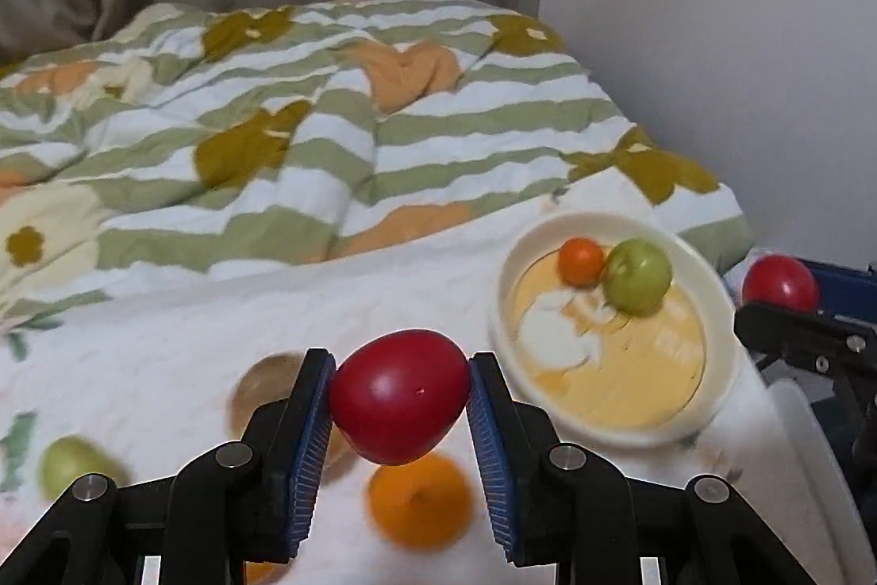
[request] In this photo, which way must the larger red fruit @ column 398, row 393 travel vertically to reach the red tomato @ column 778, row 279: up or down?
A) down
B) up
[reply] B)
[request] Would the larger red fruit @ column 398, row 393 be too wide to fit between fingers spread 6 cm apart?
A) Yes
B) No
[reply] B)
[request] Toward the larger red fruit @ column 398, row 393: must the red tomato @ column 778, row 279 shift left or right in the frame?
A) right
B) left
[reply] B)
